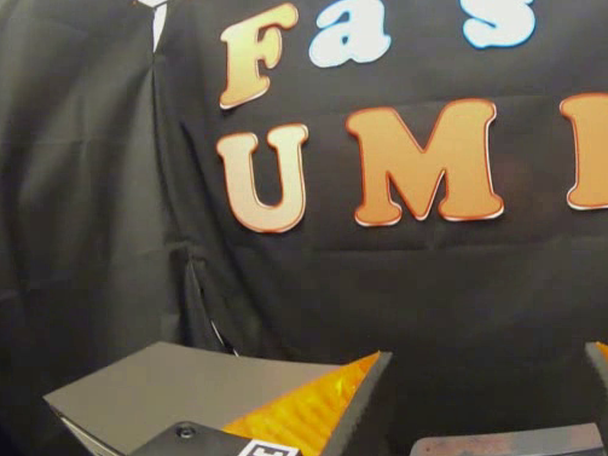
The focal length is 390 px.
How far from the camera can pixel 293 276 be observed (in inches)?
42.91

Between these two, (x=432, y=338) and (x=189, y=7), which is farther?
(x=189, y=7)

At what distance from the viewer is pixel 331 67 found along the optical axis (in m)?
0.970

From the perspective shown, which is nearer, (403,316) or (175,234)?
(403,316)

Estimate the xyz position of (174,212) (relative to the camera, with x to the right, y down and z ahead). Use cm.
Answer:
(-44.4, -4.4, 124.3)

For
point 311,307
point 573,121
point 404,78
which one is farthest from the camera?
point 311,307

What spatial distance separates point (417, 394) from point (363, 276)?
414 mm

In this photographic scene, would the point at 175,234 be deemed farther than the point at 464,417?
Yes

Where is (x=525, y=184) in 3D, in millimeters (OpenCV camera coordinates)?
(502, -113, 782)

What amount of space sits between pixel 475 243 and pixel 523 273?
0.476 ft

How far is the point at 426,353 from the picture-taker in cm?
93.9

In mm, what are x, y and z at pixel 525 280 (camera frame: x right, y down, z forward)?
(507, 153, 804)

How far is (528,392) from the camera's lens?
2.697 feet

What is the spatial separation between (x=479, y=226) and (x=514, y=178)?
0.157 meters

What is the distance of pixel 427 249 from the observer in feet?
2.967

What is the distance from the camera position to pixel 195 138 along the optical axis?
1197 mm

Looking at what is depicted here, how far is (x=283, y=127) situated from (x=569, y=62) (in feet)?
2.553

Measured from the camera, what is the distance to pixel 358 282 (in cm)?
99.8

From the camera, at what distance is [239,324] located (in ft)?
4.068

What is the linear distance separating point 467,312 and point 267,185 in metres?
0.648

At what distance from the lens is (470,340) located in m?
0.880

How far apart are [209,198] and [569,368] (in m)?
1.168

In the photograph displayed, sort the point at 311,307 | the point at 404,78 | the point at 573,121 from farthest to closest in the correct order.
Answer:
1. the point at 311,307
2. the point at 404,78
3. the point at 573,121
